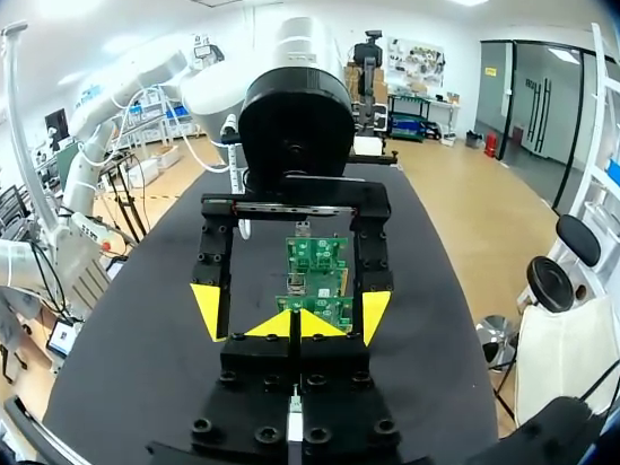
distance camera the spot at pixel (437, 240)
45.4 cm
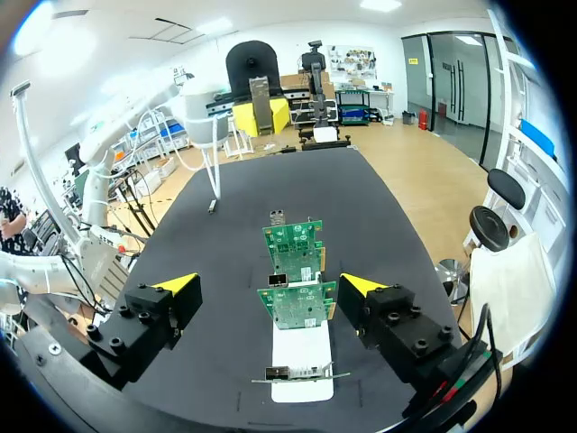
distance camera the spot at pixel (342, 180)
51.6 cm
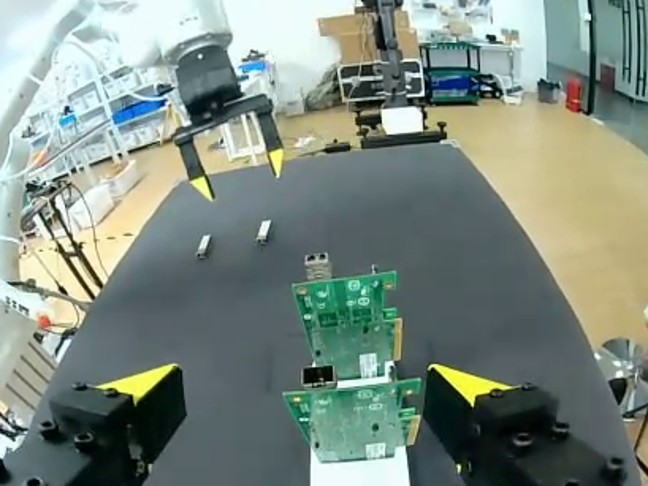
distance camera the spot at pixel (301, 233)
51.0 cm
